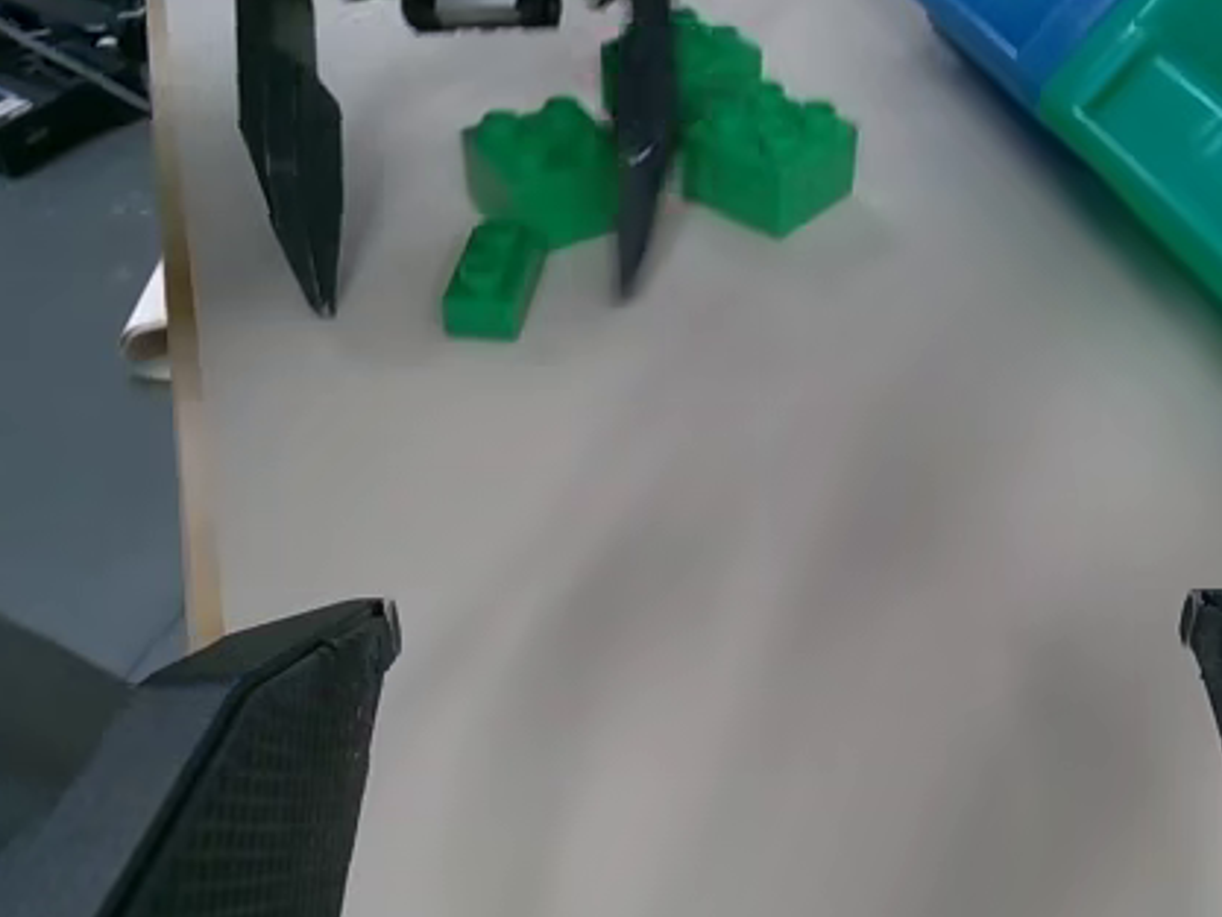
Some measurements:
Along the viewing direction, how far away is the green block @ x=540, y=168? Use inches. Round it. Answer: 10 inches.
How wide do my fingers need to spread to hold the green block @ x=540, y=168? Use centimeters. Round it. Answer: 4 centimeters.
